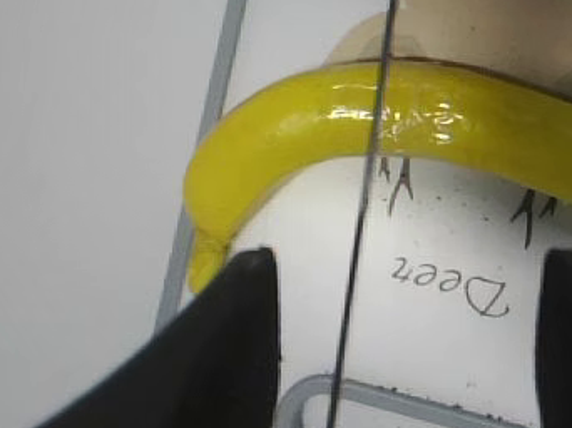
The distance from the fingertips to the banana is 16.7 cm.
